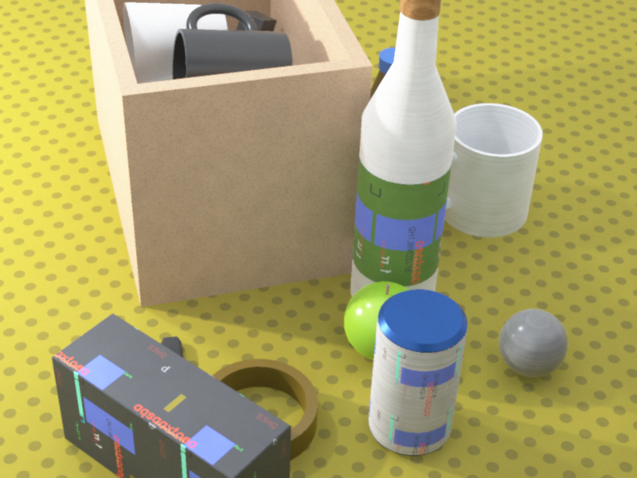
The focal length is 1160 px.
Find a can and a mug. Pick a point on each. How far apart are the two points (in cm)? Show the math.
Can: pixel (416, 371), depth ~ 84.0 cm
Mug: pixel (492, 179), depth ~ 107.0 cm
Difference in the image plane ~ 17.5 cm
Depth difference = 107.0 - 84.0 = 23.0 cm
Distance = sqrt(difference in the image plane**2 + depth difference**2) = sqrt(17.5**2 + 23.0**2) = 28.9 cm
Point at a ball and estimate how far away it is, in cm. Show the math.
Position in the image: (533, 342)
Edges: (509, 319), (557, 367)
Size in the image = sqrt((557 - 509)**2 + (367 - 319)**2) = 68 px
Real size ~ 5.5 cm
Depth = focal length * real size / size in the image = 1160 * 5.5 / 68 = 93.8 cm
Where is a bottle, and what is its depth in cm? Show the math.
Position in the image: (404, 162)
Edges: (360, 146), (452, 152)
Size in the image = sqrt((452 - 360)**2 + (152 - 146)**2) = 92 px
Real size ~ 7.5 cm
Depth = focal length * real size / size in the image = 1160 * 7.5 / 92 = 94.6 cm
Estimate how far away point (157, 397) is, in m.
0.821
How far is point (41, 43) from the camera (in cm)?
136.4
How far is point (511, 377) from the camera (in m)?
0.973
